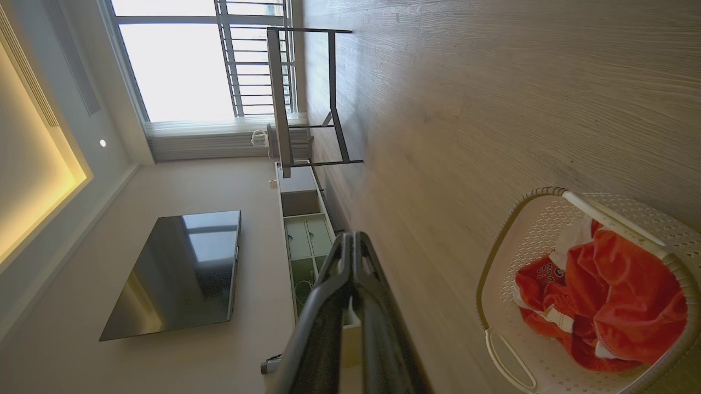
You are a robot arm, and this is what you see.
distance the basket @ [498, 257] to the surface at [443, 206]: 0.42 m.
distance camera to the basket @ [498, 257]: 0.43 m.
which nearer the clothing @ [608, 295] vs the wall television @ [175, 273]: The clothing.
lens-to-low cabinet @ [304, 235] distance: 1.86 m.
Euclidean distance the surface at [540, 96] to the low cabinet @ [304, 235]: 1.59 m.
